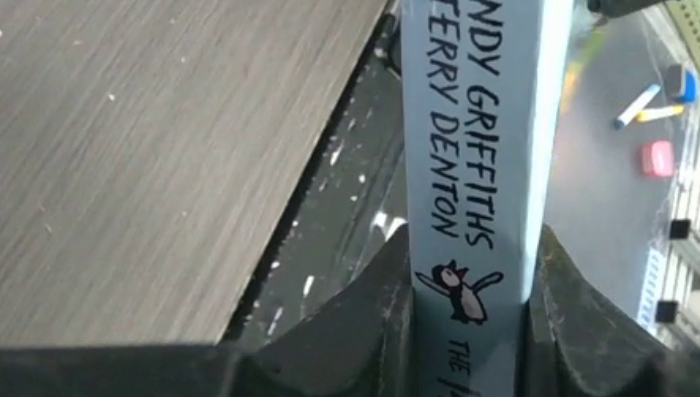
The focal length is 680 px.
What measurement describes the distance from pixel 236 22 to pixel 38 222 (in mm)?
169

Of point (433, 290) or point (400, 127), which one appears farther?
point (400, 127)

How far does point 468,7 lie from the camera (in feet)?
0.243

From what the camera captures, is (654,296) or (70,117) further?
(654,296)

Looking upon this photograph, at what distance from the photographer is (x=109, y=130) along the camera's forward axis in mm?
407

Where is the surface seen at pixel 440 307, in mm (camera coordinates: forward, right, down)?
(99, 13, 16)

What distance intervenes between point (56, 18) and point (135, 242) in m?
0.129

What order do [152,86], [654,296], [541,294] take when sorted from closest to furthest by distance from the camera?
[541,294]
[152,86]
[654,296]

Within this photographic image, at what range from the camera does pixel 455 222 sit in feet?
0.301

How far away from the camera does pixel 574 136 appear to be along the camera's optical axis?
69.9 centimetres

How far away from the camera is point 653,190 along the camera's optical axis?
2.634 feet

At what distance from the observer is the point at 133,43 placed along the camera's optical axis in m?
0.418

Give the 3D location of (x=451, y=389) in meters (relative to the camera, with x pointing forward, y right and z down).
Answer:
(0.106, 0.016, 0.029)

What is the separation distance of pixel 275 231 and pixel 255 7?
15.1 cm

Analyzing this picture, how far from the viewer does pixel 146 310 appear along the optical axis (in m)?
0.415

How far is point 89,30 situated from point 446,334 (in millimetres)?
359

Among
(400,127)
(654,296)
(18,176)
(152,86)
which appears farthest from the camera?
(654,296)

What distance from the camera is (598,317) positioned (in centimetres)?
8.6

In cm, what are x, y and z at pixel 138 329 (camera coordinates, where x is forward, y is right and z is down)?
(41.2, -11.4, 7.1)

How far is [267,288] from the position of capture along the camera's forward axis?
18.29 inches

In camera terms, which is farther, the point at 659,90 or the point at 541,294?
the point at 659,90

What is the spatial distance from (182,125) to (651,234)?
59.7cm

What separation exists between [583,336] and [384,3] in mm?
497
